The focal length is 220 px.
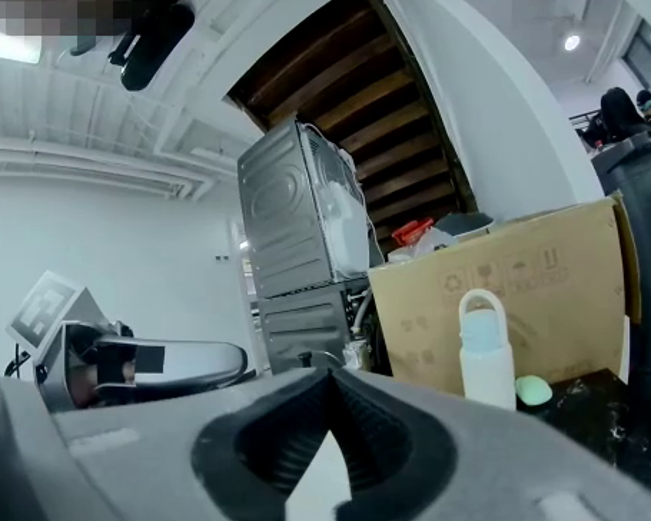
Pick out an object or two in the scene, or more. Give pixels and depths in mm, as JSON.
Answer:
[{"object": "bottle", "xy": [485, 351], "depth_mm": 277}]

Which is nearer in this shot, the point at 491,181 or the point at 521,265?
the point at 521,265

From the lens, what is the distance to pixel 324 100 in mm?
1538

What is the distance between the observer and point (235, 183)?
3053mm

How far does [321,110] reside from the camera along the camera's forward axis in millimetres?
1642

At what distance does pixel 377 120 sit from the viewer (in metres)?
1.635

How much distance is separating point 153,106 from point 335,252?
209.3cm

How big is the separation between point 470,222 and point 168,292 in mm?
2783

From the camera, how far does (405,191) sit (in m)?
2.071

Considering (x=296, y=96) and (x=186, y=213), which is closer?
(x=296, y=96)

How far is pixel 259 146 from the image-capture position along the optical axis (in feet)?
3.642

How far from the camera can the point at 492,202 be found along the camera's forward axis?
53.27 inches

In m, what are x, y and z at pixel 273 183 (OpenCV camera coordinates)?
(-0.258, -0.385, 1.040)

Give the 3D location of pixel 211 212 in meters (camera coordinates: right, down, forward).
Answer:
(-1.541, -0.650, 2.690)

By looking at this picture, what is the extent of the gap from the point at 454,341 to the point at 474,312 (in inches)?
4.14

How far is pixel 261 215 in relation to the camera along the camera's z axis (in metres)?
1.087

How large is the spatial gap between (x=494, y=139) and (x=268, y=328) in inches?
59.49

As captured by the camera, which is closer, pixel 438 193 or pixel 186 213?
pixel 438 193
